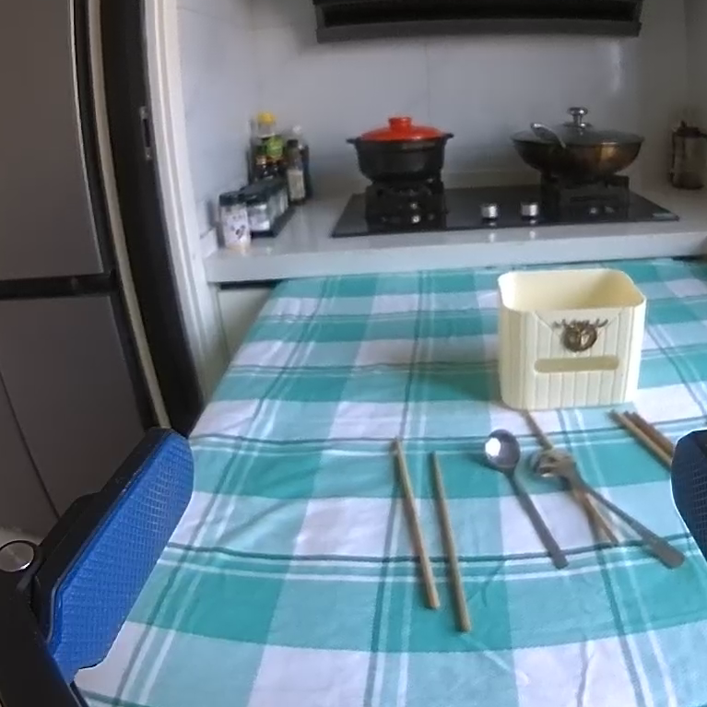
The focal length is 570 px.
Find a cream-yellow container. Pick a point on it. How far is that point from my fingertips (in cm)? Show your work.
Where the fingertips would meet: pixel (429, 420), depth ≈ 13.1 cm
Cream-yellow container: pixel (571, 329), depth ≈ 59.4 cm
Forward = object depth - fingertip depth = 59.4 - 13.1 = 46.3 cm
Right of the fingertips ≈ 15.0 cm
Down from the fingertips ≈ 2.6 cm
Straight-line distance = √(forward² + right² + down²) = √(46.3² + 15.0² + 2.6²) = 48.7 cm
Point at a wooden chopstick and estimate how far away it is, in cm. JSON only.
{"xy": [401, 470], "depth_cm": 53.9}
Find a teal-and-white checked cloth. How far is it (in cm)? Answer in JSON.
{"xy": [284, 653], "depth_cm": 32.9}
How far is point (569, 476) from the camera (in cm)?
51.0
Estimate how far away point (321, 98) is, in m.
1.524
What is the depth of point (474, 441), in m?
0.586
